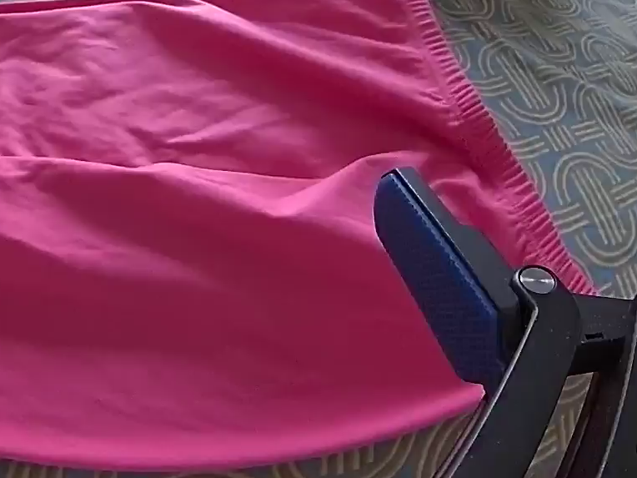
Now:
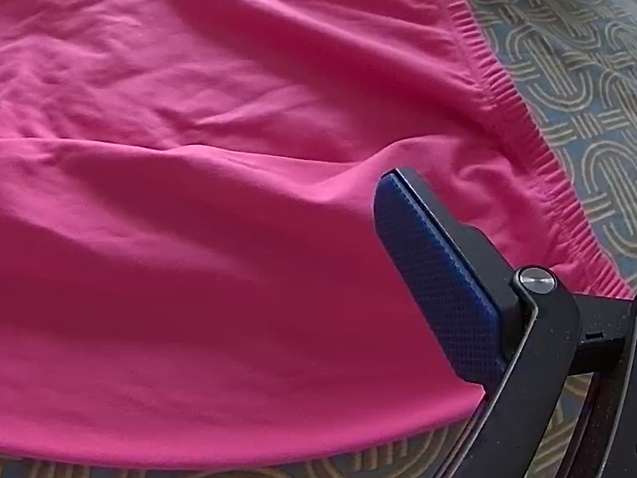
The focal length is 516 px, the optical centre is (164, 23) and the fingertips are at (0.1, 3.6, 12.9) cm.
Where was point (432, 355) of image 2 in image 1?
[420, 358]
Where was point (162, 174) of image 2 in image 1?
[134, 190]
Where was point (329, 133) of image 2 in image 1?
[297, 150]
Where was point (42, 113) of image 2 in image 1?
[20, 133]
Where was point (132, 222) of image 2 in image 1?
[104, 236]
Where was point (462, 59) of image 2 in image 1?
[430, 76]
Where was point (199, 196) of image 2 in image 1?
[171, 211]
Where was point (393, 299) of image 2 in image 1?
[373, 307]
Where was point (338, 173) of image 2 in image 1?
[303, 189]
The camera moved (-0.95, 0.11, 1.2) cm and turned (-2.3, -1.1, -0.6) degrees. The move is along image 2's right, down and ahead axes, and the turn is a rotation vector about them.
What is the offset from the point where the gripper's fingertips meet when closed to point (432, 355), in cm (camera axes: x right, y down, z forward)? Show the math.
In image 1: (420, 358)
Lens distortion: too large to triangulate
Depth by eye: about 15.8 cm
Right of the camera: about 11.0 cm
Down from the camera: about 13.7 cm
Offset = (right, down, depth) - fingertips = (11.0, 13.7, 15.8) - (0.1, 3.6, 12.9) = (10.9, 10.1, 2.9) cm
Between the fingers? no
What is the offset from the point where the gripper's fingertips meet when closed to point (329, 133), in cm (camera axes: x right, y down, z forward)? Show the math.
In image 1: (297, 150)
Lens distortion: too large to triangulate
Depth by eye: about 26.1 cm
Right of the camera: about 8.8 cm
Down from the camera: about 5.9 cm
Offset = (right, down, depth) - fingertips = (8.8, 5.9, 26.1) - (0.1, 3.6, 12.9) = (8.7, 2.3, 13.2) cm
Between the fingers? no
